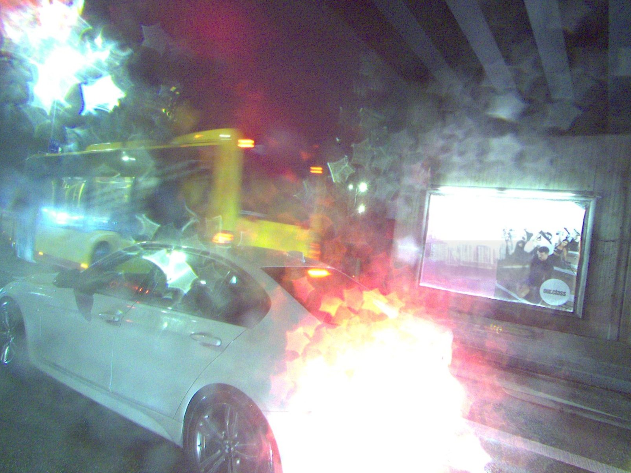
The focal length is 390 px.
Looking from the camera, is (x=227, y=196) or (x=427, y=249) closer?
(x=227, y=196)

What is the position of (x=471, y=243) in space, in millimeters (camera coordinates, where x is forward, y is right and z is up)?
(10289, 4095, -186)

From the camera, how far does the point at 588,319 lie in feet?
29.8

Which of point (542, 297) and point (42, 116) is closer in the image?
point (542, 297)

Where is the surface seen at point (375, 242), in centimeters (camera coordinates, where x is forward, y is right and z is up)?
(1538, 236, -23)

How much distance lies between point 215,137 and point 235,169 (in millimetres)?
733

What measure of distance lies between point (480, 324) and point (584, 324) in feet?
7.73

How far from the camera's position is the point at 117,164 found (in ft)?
24.2

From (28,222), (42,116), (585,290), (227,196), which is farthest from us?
(42,116)

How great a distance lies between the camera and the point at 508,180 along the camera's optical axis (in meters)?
10.1

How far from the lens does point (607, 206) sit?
9.07 meters

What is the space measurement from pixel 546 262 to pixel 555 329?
1.56m

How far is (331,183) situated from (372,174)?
30.6 metres

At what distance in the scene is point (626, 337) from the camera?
874 centimetres

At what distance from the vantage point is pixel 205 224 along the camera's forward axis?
602 centimetres

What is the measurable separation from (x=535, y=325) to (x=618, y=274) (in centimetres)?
206

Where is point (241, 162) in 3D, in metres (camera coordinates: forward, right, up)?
(5.65, -1.08, 1.02)

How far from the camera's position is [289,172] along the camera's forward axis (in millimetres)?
6471

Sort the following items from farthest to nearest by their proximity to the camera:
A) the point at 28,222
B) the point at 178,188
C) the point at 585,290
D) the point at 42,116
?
the point at 42,116 → the point at 28,222 → the point at 585,290 → the point at 178,188

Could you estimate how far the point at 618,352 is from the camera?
7.70 m

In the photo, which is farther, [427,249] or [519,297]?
[427,249]

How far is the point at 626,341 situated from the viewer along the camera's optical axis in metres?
8.76

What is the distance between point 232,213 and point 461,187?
656 cm
